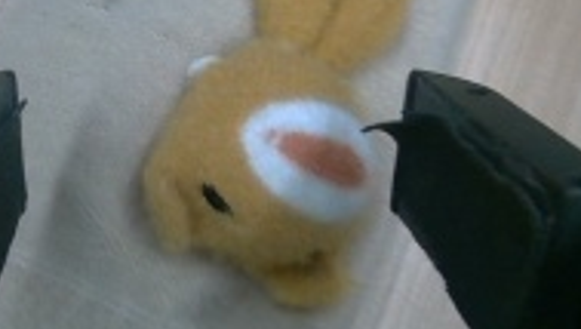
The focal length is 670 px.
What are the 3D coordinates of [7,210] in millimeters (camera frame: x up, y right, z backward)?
(-7, -40, -89)

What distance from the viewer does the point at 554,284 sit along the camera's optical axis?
0.079 metres

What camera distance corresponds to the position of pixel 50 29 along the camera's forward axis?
0.150 metres

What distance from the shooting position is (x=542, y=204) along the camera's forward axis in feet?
0.257

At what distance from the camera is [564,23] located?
188 millimetres

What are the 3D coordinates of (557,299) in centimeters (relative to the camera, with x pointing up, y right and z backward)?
(-1.5, 2.9, -8.0)

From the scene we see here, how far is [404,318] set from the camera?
0.163 metres

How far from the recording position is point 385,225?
0.546ft

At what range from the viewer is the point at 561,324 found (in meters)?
0.082

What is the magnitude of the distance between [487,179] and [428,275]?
3.31 inches

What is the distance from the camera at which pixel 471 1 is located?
0.600 ft

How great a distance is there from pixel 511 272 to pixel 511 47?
0.114 m

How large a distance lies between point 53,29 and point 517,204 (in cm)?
11.2
